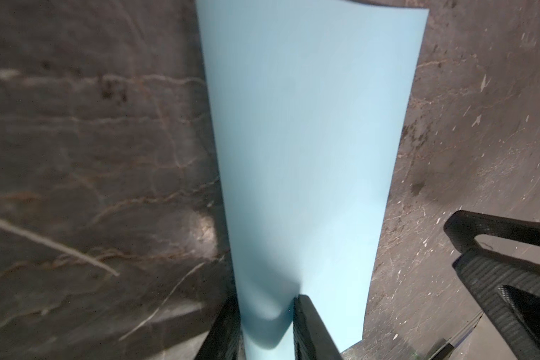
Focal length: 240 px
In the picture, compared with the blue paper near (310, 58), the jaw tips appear lower.
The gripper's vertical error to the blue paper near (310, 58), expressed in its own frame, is 8.5 centimeters up.
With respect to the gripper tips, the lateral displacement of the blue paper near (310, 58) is 1.4 centimeters right.
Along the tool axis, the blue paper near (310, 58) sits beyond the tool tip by 1.7 centimeters.
